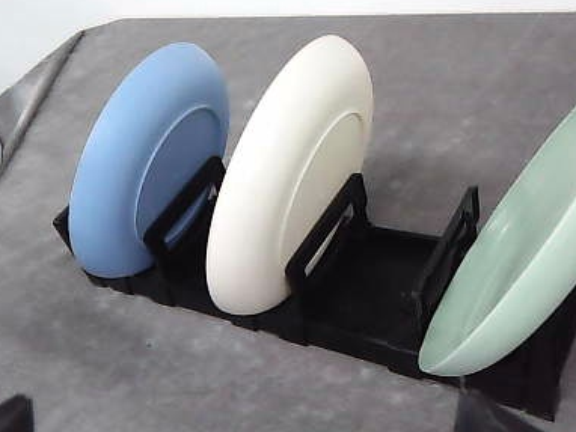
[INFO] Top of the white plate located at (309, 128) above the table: 19 centimetres
